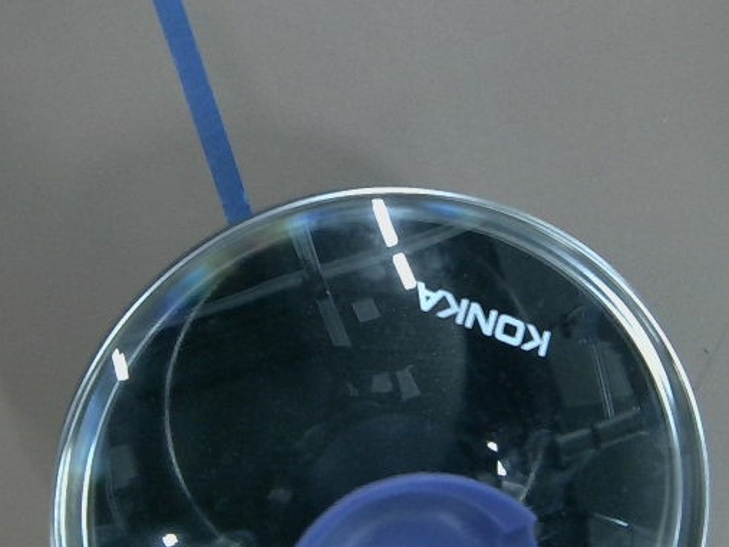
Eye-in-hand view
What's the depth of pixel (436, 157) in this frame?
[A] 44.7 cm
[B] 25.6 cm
B
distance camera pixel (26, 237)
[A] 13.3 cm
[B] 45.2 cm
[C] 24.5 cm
C
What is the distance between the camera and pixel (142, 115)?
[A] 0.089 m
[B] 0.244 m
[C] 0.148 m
B
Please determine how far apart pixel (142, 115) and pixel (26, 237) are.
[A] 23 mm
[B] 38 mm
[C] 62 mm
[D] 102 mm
C
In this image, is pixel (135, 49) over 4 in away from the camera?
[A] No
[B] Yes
B
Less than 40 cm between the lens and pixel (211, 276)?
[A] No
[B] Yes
B
